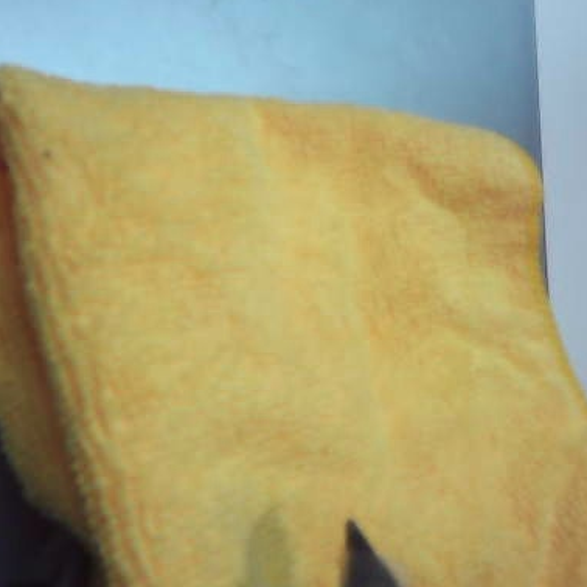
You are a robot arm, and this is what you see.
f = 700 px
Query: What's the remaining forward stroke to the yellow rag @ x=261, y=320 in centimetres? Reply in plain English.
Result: Estimated 4.5 centimeters.
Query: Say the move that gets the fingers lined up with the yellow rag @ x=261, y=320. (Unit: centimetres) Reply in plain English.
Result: Slide 0.5 centimeters right and 0.7 centimeters up.
